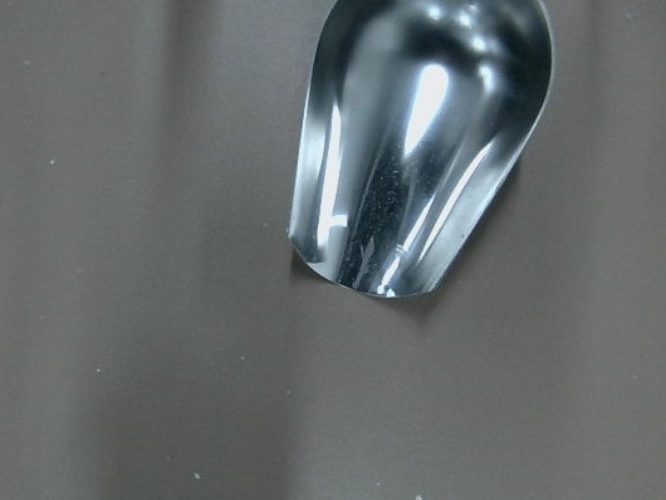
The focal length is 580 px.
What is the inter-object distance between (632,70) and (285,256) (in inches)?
7.31

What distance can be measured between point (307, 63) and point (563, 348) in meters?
0.18

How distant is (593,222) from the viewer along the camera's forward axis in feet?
0.91

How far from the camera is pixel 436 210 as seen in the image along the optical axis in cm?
25.5

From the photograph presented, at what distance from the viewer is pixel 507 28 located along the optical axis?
0.24 metres

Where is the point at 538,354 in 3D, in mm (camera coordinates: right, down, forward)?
(95, 48, 273)

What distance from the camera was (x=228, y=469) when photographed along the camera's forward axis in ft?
0.89

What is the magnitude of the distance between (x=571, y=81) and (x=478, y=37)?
2.34 inches

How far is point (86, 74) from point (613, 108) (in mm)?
255

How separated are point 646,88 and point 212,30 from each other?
8.21 inches

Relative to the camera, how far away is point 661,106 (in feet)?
0.92

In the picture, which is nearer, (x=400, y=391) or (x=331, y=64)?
(x=331, y=64)

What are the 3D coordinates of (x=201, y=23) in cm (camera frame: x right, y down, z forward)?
(-6.5, -11.2, 28.3)

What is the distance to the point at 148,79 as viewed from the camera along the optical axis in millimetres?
282

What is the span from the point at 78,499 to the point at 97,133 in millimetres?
176

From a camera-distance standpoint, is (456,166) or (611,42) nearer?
(456,166)

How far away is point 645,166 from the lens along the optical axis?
10.92 inches

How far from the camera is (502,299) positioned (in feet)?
0.90

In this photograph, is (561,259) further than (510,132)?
Yes

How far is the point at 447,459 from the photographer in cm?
27.0

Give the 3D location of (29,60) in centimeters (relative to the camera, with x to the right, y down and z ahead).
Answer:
(-15.1, -9.4, 28.3)
